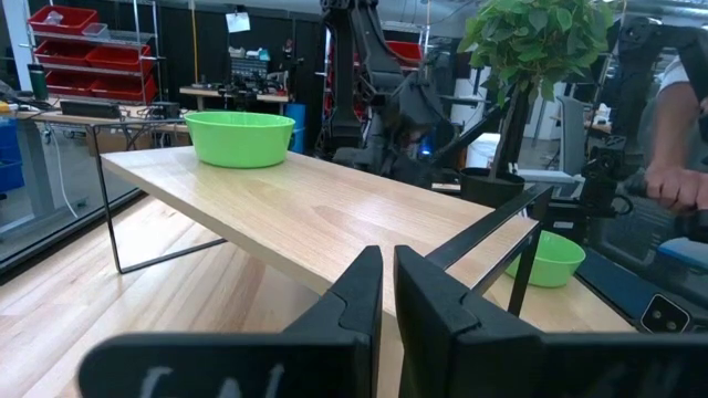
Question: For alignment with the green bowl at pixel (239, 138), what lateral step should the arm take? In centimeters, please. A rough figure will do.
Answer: Approximately 13 cm left.

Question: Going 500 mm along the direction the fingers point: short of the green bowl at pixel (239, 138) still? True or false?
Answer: False

